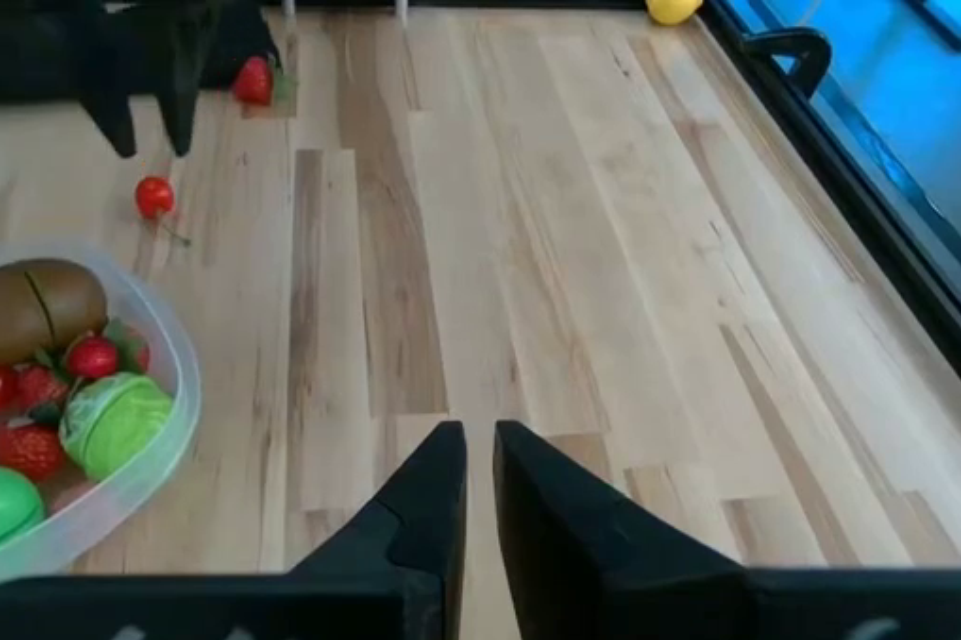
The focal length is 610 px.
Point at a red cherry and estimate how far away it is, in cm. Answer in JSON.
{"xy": [153, 195], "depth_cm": 39.8}
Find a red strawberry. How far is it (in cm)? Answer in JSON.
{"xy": [253, 80], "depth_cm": 47.7}
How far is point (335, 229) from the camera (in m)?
0.415
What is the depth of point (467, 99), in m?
0.517
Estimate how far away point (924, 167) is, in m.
2.058
